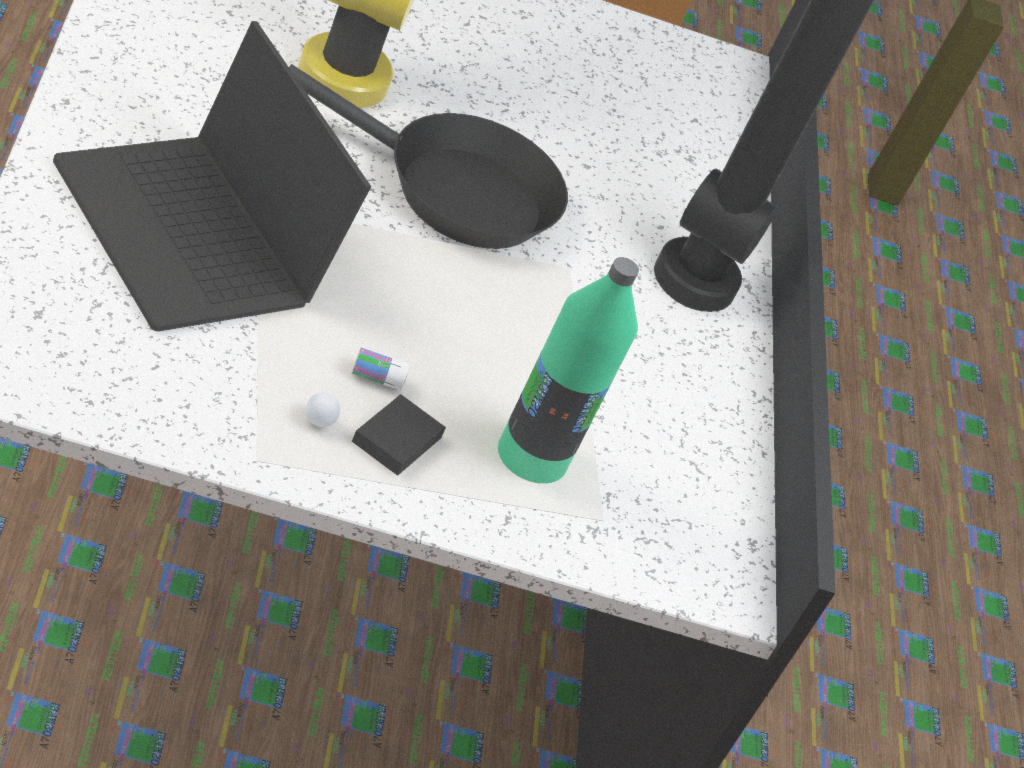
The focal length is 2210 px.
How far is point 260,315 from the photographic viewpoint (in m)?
2.62

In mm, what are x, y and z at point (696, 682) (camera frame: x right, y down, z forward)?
(233, 377, 2789)

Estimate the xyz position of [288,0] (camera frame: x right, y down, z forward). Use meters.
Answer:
(-0.313, -0.537, 3.092)

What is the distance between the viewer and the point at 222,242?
2.67 meters

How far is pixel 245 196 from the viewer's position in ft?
8.95

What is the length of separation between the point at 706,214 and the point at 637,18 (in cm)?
63.2

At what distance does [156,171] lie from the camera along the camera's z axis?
107.23 inches

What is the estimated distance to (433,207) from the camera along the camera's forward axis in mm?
2869

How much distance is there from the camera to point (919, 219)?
4577mm

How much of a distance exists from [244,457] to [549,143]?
0.81m

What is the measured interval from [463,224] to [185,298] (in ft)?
1.44

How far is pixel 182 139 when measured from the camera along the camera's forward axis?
278.4cm

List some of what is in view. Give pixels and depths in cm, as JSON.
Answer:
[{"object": "box", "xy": [398, 434], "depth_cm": 252.9}, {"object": "ball", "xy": [323, 409], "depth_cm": 249.8}]

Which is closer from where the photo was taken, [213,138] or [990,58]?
[213,138]

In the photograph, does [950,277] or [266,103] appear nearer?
[266,103]

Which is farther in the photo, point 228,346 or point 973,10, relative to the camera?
point 973,10

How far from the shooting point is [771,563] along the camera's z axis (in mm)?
2615

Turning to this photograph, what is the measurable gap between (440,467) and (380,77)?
67.5 cm
